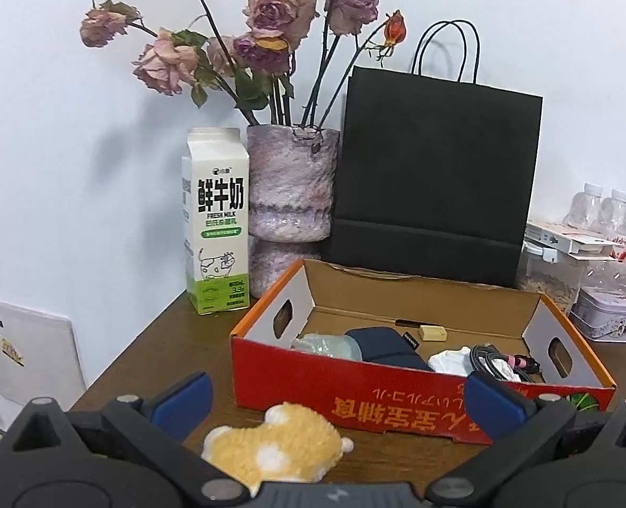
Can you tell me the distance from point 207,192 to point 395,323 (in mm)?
287

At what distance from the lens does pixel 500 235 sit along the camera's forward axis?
0.470m

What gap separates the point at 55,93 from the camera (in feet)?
1.986

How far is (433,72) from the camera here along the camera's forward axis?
53.3cm

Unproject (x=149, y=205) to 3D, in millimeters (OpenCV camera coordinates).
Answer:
(-285, -88, 646)

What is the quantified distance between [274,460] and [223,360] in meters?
0.206

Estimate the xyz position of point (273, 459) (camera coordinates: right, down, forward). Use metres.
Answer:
(-0.024, 0.116, 0.202)

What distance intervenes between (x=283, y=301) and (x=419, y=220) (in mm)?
202

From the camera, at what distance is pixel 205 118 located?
0.596 metres

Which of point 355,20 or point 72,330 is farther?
point 72,330

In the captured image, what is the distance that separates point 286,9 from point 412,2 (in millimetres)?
283

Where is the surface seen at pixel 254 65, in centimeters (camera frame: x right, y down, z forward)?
(-6.5, -20.4, 39.0)

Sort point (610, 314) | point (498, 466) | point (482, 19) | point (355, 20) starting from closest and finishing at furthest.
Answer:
point (498, 466)
point (355, 20)
point (610, 314)
point (482, 19)

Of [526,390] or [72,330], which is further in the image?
[72,330]

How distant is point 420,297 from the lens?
0.486 m

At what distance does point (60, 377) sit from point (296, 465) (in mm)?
854

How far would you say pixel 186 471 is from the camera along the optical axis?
63 mm

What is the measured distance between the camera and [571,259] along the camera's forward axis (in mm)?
452

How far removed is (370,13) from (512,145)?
236mm

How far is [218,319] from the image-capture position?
48.4cm

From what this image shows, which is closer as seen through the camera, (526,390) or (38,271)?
(526,390)

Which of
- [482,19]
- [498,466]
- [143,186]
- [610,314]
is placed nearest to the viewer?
[498,466]

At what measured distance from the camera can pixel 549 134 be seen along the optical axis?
530 mm
